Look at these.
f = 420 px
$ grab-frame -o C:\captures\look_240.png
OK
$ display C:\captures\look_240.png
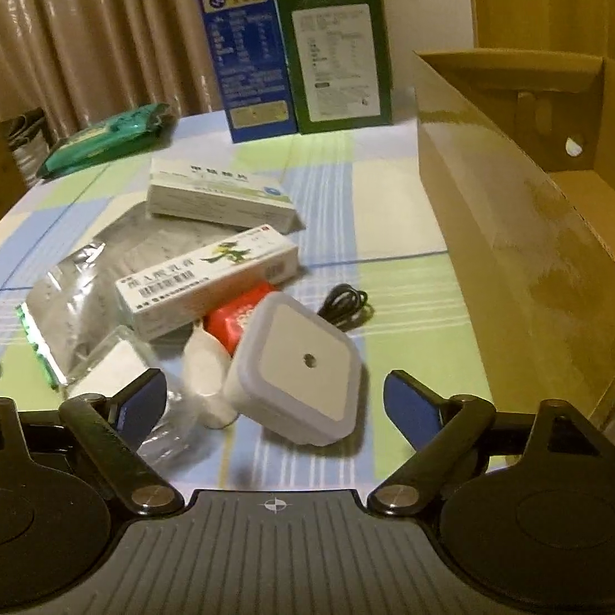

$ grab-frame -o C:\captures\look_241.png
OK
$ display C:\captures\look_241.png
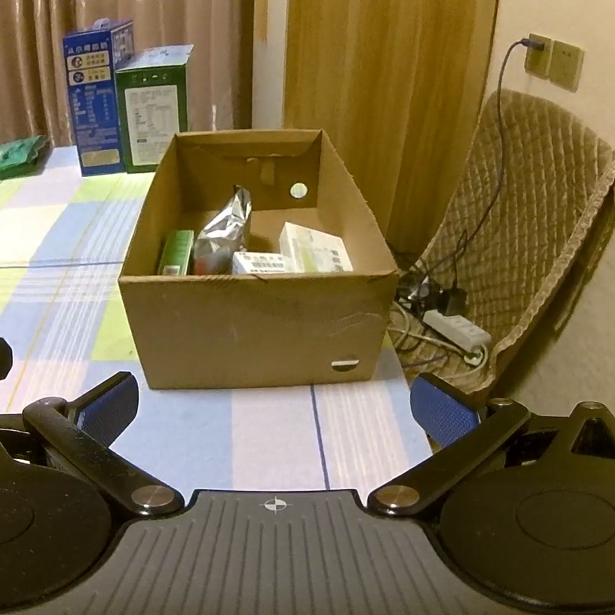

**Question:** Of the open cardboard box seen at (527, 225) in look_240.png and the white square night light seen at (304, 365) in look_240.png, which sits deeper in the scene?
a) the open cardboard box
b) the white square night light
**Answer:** b

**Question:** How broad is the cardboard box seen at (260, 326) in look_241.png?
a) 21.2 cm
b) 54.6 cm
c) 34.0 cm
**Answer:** a

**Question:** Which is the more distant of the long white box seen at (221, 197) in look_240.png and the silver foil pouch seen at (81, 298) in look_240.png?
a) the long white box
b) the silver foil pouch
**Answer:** a

